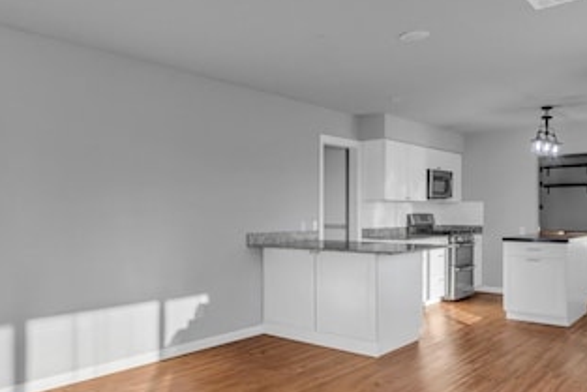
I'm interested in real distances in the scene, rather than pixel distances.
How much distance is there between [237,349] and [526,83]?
3.94 metres

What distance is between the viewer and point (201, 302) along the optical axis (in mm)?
4970

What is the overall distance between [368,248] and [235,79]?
6.85 ft

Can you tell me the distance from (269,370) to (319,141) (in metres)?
3.21

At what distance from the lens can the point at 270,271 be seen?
5.72 m

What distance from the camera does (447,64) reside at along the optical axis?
5.07 meters

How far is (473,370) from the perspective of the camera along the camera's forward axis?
4601 mm

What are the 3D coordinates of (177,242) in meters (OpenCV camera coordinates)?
(-1.08, 0.43, 4.75)

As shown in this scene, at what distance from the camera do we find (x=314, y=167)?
657 centimetres

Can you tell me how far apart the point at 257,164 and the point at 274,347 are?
1.93 m

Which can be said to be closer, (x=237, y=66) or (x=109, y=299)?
(x=109, y=299)

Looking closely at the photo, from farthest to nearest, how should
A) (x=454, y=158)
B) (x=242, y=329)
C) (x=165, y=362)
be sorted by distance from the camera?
(x=454, y=158) > (x=242, y=329) > (x=165, y=362)

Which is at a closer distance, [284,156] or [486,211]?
[284,156]

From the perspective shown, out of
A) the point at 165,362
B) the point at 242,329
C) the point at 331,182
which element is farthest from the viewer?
the point at 331,182

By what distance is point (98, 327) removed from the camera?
13.2 ft

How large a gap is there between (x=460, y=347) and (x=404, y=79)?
2.68 m

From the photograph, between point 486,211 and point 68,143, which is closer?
point 68,143

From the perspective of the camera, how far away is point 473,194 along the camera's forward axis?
9.41 meters

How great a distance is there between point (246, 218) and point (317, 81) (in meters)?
1.55

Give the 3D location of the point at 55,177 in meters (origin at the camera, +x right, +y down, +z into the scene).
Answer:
(-1.80, -0.14, 3.82)

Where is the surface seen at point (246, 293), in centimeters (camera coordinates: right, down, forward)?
(-52, 104, 554)

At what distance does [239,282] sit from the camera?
5.43 meters

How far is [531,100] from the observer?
22.1 feet
